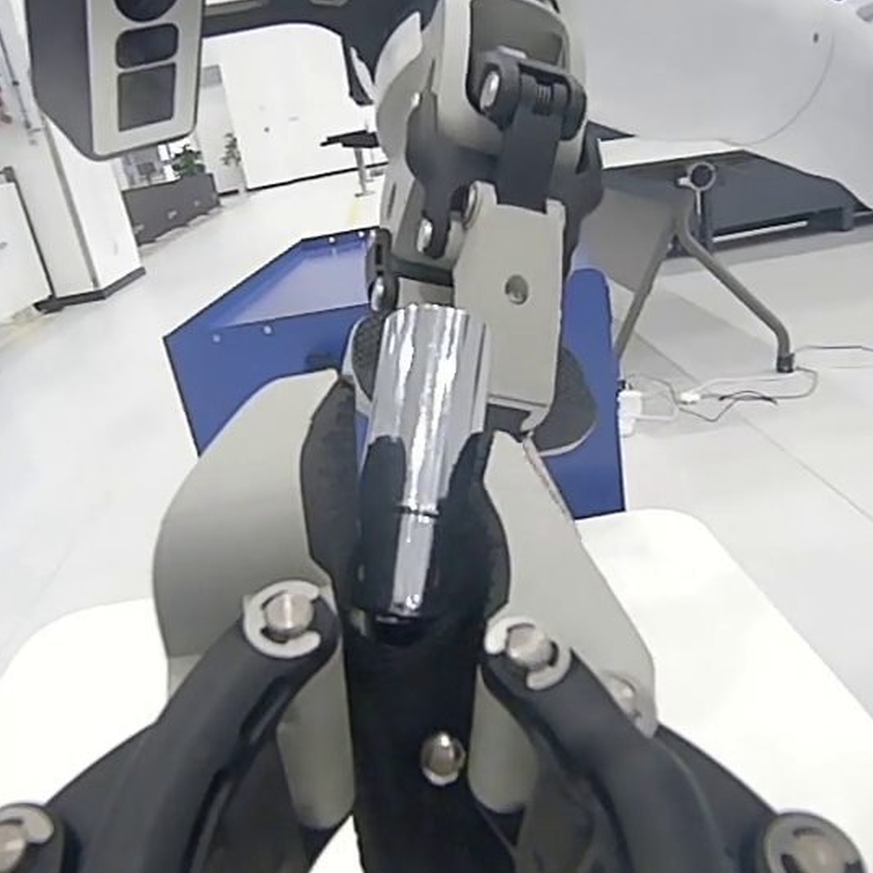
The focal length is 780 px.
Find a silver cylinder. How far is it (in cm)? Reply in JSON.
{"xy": [432, 350], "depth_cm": 12.1}
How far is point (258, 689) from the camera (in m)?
0.08
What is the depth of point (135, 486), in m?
2.59
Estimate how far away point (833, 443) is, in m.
2.07
